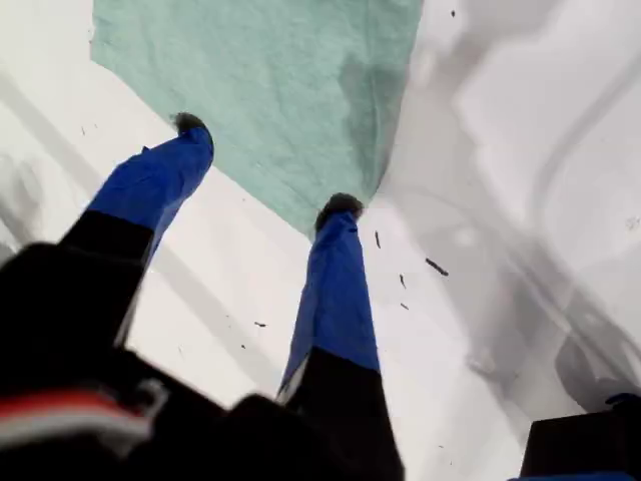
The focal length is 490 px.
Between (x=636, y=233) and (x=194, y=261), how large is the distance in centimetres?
30.1

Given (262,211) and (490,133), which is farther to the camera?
(262,211)

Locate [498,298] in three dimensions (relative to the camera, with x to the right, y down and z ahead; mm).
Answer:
(101, 32, 275)

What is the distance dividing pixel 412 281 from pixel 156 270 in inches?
9.20

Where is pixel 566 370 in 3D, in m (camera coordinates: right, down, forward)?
(0.135, 0.070, 0.267)

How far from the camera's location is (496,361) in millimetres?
286

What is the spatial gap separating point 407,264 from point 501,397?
0.310ft

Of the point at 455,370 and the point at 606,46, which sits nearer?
the point at 606,46

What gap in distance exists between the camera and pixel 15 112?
474 mm

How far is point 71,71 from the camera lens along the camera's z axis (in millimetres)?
424

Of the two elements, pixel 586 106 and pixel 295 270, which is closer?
pixel 586 106

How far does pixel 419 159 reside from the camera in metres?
0.28

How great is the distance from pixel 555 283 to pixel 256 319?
0.21 meters

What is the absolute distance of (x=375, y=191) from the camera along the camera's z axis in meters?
0.30

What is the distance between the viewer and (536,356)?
0.27 metres

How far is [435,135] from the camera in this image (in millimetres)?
271

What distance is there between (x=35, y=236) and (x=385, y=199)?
390mm

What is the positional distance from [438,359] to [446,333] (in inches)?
0.76

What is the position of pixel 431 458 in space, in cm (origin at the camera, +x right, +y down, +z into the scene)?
(7.6, 14.4, 32.7)

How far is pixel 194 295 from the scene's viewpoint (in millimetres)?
409

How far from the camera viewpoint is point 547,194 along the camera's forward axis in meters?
0.25
